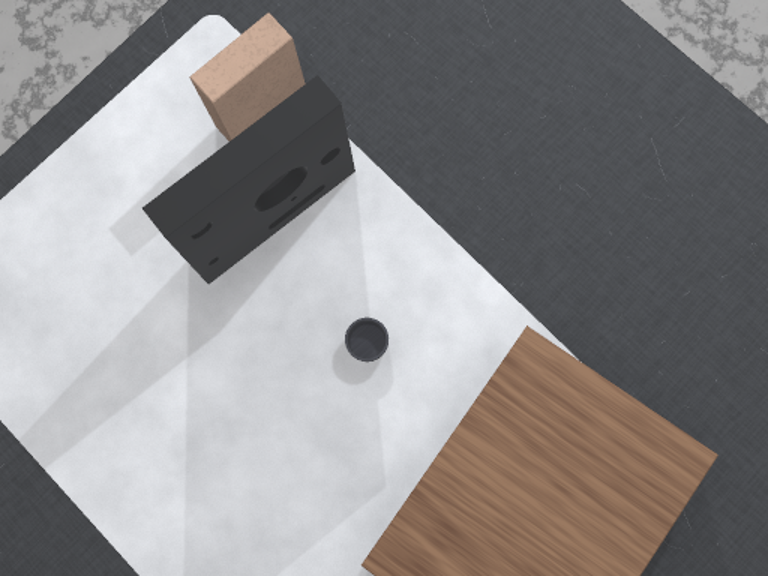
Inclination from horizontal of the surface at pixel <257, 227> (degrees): 90°
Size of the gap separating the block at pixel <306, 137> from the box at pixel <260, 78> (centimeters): 4.3cm
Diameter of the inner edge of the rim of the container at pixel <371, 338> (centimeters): 2.7cm
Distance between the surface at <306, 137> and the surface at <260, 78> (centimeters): 8.4cm
